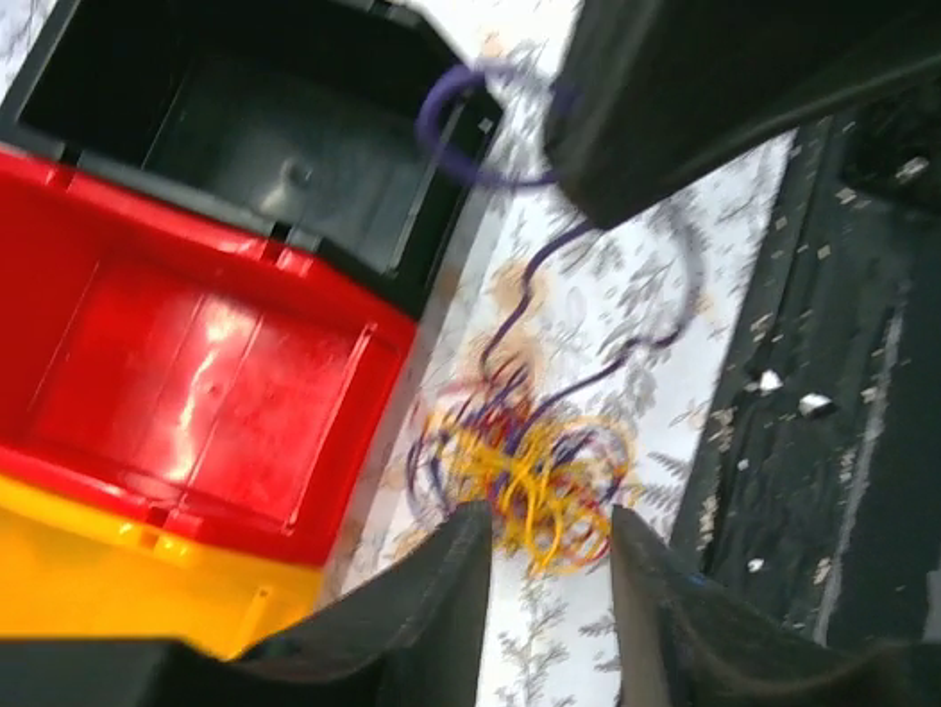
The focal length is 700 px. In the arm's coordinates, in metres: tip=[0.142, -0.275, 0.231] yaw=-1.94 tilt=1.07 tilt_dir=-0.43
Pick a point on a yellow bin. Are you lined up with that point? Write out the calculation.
Yellow bin: at (83, 573)
Where the gripper would land, going straight down: (515, 549)
Gap right in the picture ~ -0.207 m
Gap up in the picture ~ -0.014 m
Picture right, in the arm's axes = (cos(yaw), sin(yaw)) = (cos(-1.94), sin(-1.94)) = (-0.361, -0.933)
Picture up, in the arm's axes = (-sin(yaw), cos(yaw)) = (0.933, -0.361)
Move = gap right * picture right + gap up * picture up = -0.207 * (-0.361, -0.933) + (-0.014) * (0.933, -0.361) = (0.062, 0.198) m
Goal = tip + move = (0.142, -0.275) + (0.062, 0.198) = (0.204, -0.077) m
Distance to move = sqrt(0.062**2 + 0.198**2) = 0.207 m
Lined up (within 0.02 m)? 0.207 >= 0.02, so no
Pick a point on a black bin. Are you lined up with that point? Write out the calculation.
Black bin: at (258, 115)
Where the gripper would land, going straight down: (515, 549)
Gap right in the picture ~ -0.140 m
Gap up in the picture ~ 0.225 m
Picture right, in the arm's axes = (cos(yaw), sin(yaw)) = (cos(-1.94), sin(-1.94)) = (-0.361, -0.933)
Picture up, in the arm's axes = (-sin(yaw), cos(yaw)) = (0.933, -0.361)
Move = gap right * picture right + gap up * picture up = -0.140 * (-0.361, -0.933) + 0.225 * (0.933, -0.361) = (0.260, 0.049) m
Goal = tip + move = (0.142, -0.275) + (0.260, 0.049) = (0.402, -0.226) m
Distance to move = sqrt(0.260**2 + 0.049**2) = 0.265 m
Lined up (within 0.02 m)? 0.265 >= 0.02, so no
